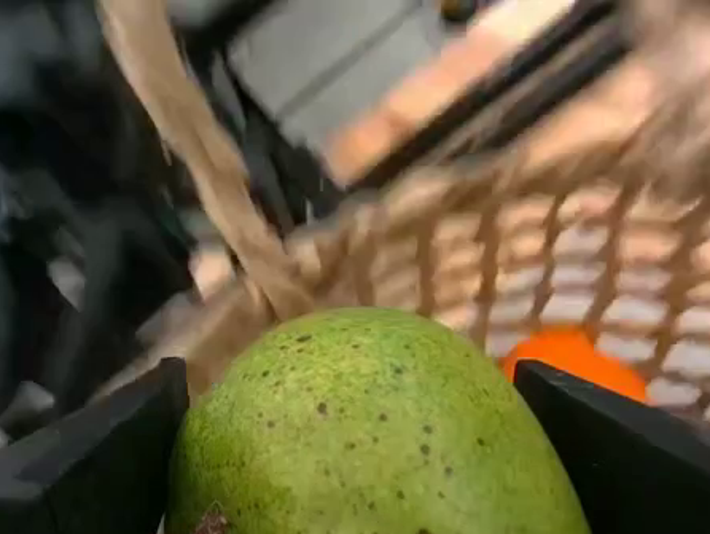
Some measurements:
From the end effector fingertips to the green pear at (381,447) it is 1.6 inches.
